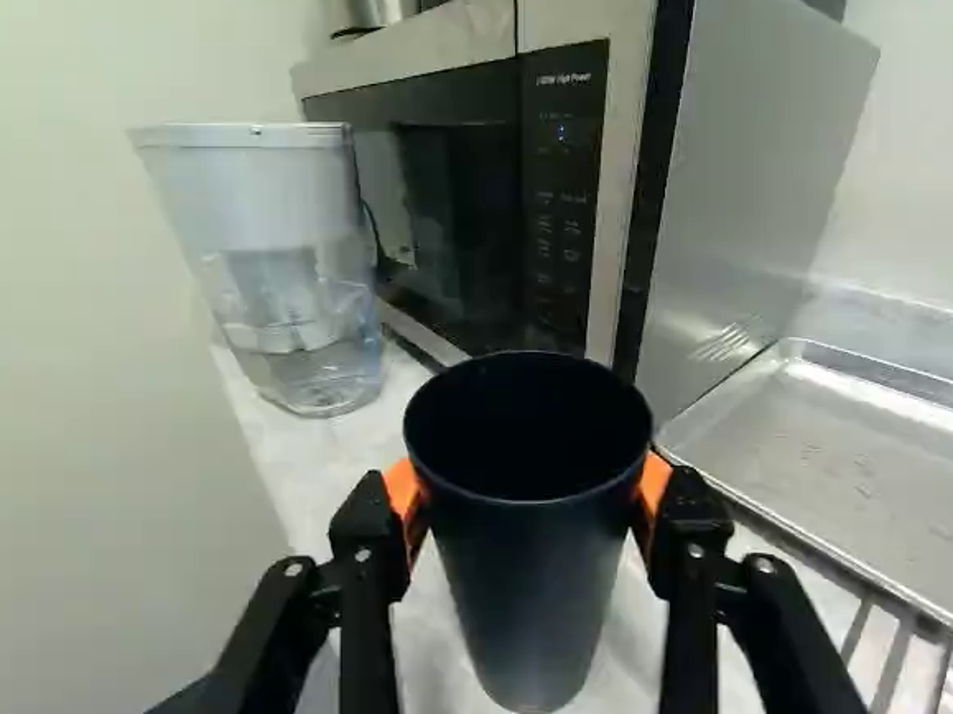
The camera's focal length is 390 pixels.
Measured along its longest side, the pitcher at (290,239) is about 0.255 meters.
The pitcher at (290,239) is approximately 0.154 meters in width.
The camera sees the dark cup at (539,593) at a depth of 0.125 meters.
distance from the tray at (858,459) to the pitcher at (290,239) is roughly 0.519 meters
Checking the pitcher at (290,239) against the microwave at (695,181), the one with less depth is the microwave.
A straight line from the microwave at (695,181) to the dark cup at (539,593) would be 0.220 meters long.
